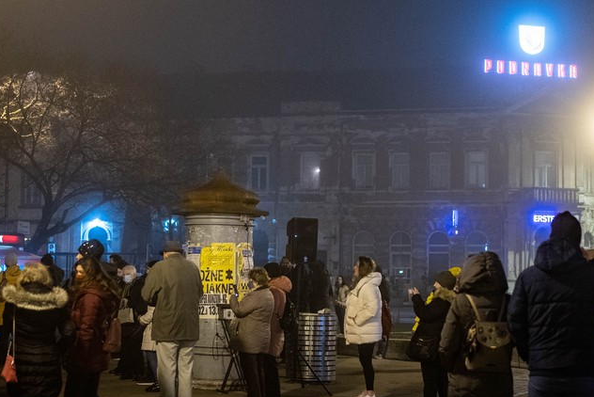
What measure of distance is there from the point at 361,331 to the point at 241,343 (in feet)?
5.33

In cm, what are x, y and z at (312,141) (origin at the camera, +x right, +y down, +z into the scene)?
(91, -335, 6489)

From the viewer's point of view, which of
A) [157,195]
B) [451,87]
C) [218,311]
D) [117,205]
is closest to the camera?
[218,311]

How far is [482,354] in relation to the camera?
714 centimetres

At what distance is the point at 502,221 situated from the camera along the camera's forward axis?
201ft

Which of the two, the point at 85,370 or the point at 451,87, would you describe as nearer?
the point at 85,370

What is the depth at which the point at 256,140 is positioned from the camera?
215 feet

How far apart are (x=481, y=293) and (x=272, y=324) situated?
231 inches

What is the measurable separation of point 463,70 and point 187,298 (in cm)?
5991

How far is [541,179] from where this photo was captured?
2479 inches

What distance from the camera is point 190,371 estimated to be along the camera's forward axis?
38.1ft

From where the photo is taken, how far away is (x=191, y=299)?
37.8 ft

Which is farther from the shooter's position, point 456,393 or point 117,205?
point 117,205

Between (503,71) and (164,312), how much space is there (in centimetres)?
5704

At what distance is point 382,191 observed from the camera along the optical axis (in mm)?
63539

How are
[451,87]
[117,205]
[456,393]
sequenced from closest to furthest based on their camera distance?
[456,393], [117,205], [451,87]

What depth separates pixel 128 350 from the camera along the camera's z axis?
1612 cm

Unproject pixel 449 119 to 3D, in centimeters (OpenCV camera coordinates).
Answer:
(881, -453, 6365)

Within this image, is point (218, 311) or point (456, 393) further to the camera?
point (218, 311)

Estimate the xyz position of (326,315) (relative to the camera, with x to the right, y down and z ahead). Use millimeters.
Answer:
(418, 1652, 15457)

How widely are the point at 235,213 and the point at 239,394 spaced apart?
2499 millimetres

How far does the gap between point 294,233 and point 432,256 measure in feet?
146

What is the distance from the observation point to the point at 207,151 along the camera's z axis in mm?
53254
